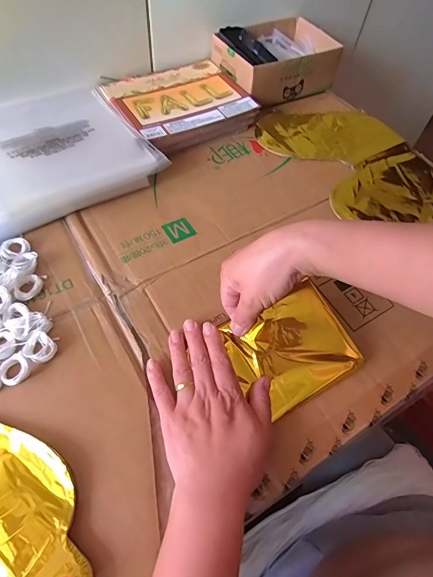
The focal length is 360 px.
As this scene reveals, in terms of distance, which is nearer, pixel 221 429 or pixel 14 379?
pixel 221 429

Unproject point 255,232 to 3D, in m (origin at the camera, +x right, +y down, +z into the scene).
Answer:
(0.049, -0.070, 0.455)

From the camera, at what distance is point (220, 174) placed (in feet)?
1.69

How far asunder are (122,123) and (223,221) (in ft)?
0.70

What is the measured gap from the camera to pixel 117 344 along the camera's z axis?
0.37 meters

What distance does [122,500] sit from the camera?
0.974 feet

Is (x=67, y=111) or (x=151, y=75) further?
(x=151, y=75)

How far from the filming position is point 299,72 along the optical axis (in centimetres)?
59.2

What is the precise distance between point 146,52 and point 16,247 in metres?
0.41

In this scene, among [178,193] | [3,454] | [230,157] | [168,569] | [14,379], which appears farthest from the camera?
[230,157]

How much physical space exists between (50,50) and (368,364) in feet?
2.07

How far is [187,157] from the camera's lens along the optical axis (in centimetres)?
52.9

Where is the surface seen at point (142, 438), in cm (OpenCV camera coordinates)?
(-6.6, 13.3, 32.4)

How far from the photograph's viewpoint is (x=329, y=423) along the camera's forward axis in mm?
348

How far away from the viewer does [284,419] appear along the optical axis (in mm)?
341

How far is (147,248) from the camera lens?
436 mm

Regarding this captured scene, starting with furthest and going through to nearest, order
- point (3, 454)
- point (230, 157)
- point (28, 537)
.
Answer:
point (230, 157), point (3, 454), point (28, 537)

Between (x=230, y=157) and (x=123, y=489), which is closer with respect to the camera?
(x=123, y=489)

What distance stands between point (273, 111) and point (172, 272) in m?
0.37

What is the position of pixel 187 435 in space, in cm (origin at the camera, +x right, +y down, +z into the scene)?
(-2.4, 12.2, 30.2)

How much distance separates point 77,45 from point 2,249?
373 mm

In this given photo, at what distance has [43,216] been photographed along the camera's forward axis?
0.43m

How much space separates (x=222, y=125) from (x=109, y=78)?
7.84 inches
